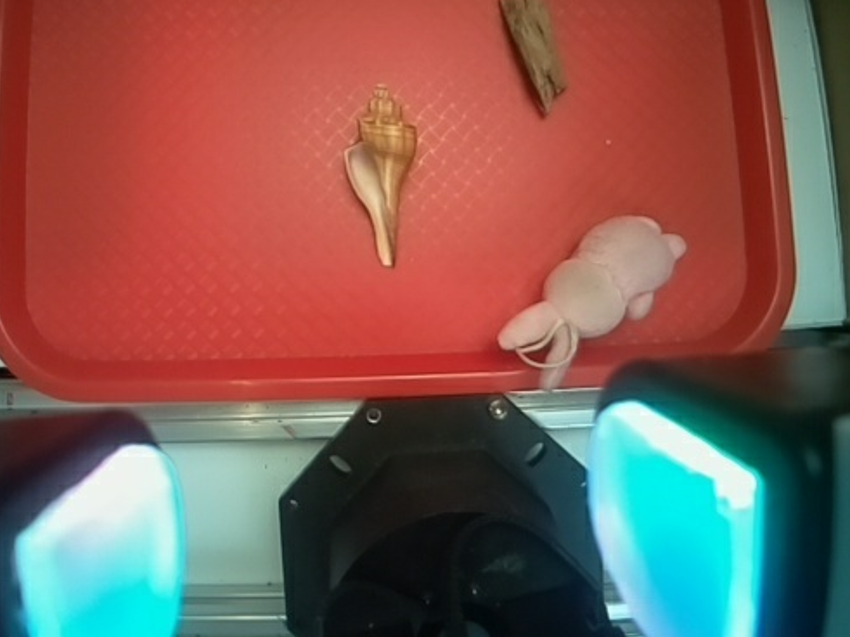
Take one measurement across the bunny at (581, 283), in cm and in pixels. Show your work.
Actual span ≈ 3.6 cm
Opposite edges: (559, 263), (620, 320)
Span in pixels = √((620 − 559)² + (320 − 263)²) = 83 px
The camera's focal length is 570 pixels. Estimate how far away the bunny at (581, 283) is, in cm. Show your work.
Depth = focal length × actual span / span in pixels = 570 × 3.6 / 83 = 24.7 cm
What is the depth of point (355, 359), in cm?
28.0
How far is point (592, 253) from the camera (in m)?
0.257
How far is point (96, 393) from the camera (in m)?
0.266
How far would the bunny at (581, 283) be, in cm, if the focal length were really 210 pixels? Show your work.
Depth = focal length × actual span / span in pixels = 210 × 3.6 / 83 = 9.1 cm
